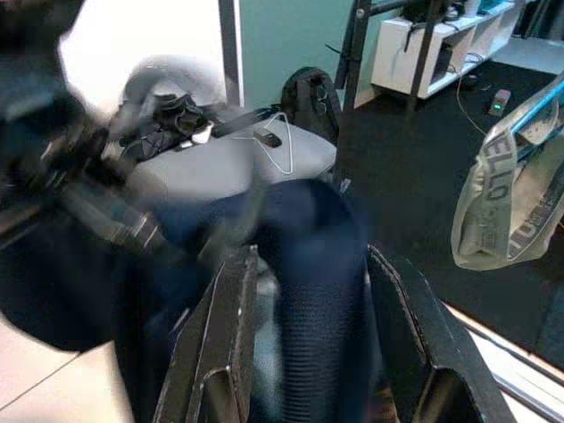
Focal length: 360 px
camera proximity the surface at (211, 354) vs the surface at (352, 21): the surface at (211, 354)
camera proximity the surface at (352, 354) vs the surface at (188, 394): the surface at (188, 394)
camera proximity the surface at (442, 358) vs the surface at (343, 318): the surface at (442, 358)
true distance the surface at (327, 317) to the surface at (352, 21): 60.9cm
3D dist the surface at (343, 318) to the surface at (442, 358): 3.6cm
lens-to-surface at (327, 317) distance: 10.2cm
